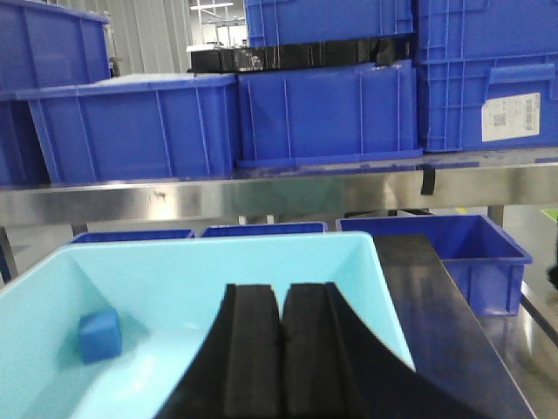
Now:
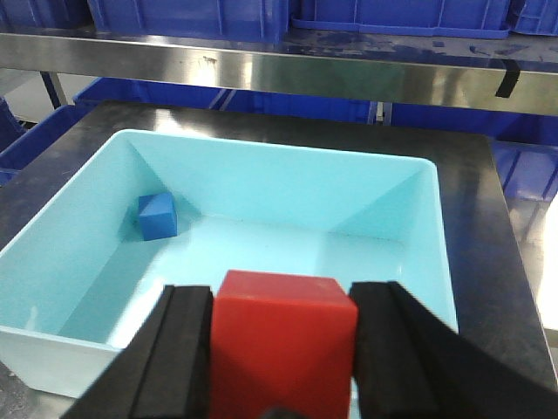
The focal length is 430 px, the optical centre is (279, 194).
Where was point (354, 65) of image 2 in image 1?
[292, 183]
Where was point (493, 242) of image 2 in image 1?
[450, 317]
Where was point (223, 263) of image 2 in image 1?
[172, 375]
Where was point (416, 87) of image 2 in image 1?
[351, 196]
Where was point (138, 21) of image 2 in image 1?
[92, 174]
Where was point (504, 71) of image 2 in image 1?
[421, 171]
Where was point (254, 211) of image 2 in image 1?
[205, 318]
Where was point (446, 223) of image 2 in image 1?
[402, 307]
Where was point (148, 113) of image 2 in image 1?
hidden
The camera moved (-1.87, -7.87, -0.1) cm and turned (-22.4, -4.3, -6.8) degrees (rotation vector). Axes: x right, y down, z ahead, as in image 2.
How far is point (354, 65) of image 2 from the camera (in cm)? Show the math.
Match in image 1: (292, 183)
Lens distortion: small
Without the rotation = (292, 183) rotated by (22.4, 4.3, 6.8) degrees = (340, 7)
Shift in y = 7 - 65 = -58 px
Pixels from centre = 7 - 194 = -187 px
Depth = (focal length × move down - pixels from centre × move ahead) / shift = (430 × (-7.87) - (-187) × (-0.1)) / (-58) = (-3384.1 - 18.7) / (-58) = -3402.8 / (-58) = 58.7 cm
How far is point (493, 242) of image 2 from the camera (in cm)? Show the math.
Match in image 1: (450, 317)
Lens distortion: small
Without the rotation = (450, 317) rotated by (22.4, 4.3, 6.8) degrees = (475, 168)
Shift in y = 168 - 242 = -74 px
Pixels from centre = 168 - 194 = -26 px
Depth = (focal length × move down - pixels from centre × move ahead) / shift = (430 × (-7.87) - (-26) × (-0.1)) / (-74) = (-3384.1 - 2.6) / (-74) = -3386.7 / (-74) = 45.8 cm
